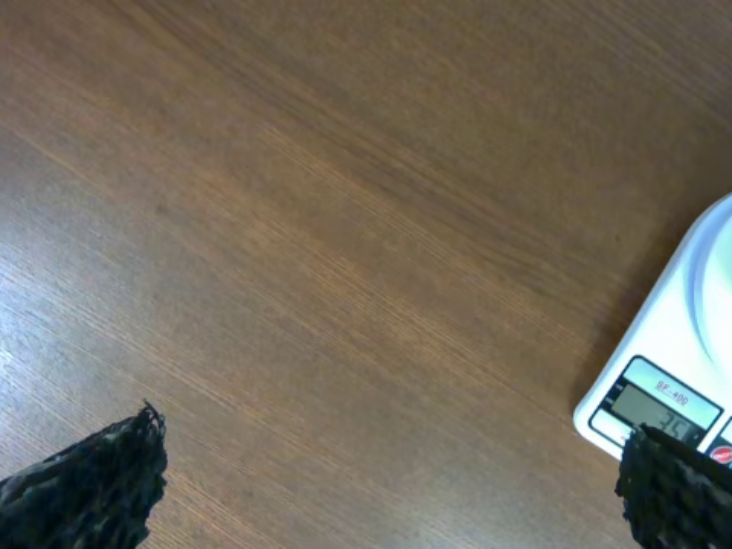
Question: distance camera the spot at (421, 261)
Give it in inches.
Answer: 12.7 inches

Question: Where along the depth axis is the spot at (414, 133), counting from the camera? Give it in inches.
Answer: 12.8 inches

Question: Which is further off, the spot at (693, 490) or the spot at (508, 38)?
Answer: The spot at (508, 38)

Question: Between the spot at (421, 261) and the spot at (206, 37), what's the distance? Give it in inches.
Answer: 8.0 inches

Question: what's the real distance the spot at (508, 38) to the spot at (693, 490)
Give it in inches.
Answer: 12.7 inches

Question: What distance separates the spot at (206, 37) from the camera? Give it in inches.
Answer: 13.0 inches

